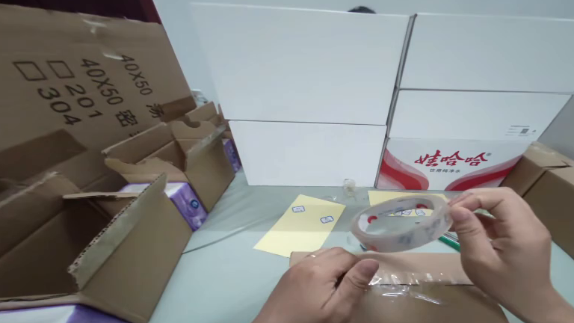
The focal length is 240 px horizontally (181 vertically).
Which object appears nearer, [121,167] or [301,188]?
[121,167]

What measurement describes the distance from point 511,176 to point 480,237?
0.57 meters

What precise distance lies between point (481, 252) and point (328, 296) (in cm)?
11.8

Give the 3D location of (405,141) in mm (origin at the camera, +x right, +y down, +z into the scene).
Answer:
(268, -64, 522)

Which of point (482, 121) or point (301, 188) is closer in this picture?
point (482, 121)

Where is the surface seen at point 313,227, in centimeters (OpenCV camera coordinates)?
(5.3, 18.3, 47.4)

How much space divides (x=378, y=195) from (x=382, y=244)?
45.7 cm

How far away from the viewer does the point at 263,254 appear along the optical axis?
42.3 cm

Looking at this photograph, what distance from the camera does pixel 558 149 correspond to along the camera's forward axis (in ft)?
1.62

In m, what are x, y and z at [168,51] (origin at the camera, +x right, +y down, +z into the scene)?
(-0.278, -0.344, 0.758)

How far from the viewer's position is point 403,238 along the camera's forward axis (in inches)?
6.00

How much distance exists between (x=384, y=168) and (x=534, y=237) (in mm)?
471

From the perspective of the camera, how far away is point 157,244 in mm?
374

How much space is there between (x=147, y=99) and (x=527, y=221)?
2.396ft

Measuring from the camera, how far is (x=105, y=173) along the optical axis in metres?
0.51

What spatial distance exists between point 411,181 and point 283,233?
37.8cm

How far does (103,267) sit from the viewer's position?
0.906 feet

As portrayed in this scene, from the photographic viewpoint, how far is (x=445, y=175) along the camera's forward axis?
549 millimetres

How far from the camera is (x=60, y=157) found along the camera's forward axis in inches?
18.73

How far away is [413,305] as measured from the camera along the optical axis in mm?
170

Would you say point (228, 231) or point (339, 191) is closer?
point (228, 231)
